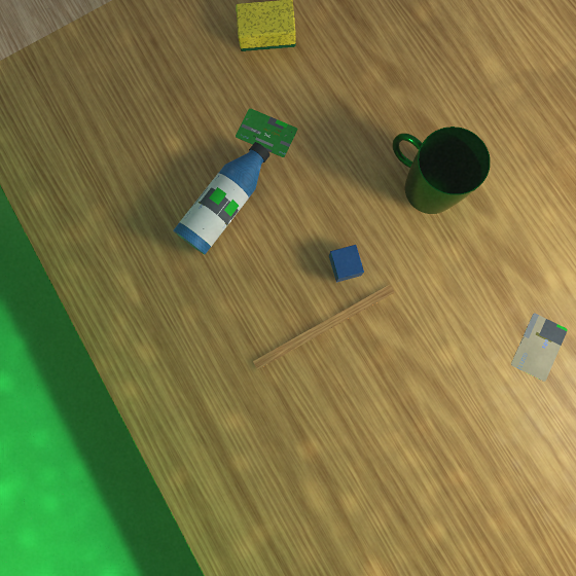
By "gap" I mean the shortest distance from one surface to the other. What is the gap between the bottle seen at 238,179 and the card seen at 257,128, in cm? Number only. 1.7
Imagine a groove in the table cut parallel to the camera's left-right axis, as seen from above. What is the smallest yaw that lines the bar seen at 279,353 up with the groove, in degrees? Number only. 29
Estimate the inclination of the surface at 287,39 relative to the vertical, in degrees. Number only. 0
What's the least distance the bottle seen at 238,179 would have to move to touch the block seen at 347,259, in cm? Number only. 14.7
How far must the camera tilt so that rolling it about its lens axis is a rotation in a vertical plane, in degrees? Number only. 82
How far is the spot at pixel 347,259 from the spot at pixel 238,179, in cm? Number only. 19.5
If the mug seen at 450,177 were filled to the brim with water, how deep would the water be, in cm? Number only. 10.0
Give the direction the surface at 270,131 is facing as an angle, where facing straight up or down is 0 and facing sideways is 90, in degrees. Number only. 0
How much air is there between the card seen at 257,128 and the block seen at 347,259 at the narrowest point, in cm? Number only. 17.3
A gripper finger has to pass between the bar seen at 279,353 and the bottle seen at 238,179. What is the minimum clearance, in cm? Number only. 17.2
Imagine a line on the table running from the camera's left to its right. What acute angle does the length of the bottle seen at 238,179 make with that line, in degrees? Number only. 54
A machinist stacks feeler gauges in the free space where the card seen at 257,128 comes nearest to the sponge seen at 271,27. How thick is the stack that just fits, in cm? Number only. 10.0
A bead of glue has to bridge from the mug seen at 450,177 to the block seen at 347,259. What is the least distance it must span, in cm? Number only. 11.0
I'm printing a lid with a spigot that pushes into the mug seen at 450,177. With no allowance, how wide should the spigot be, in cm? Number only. 9.2
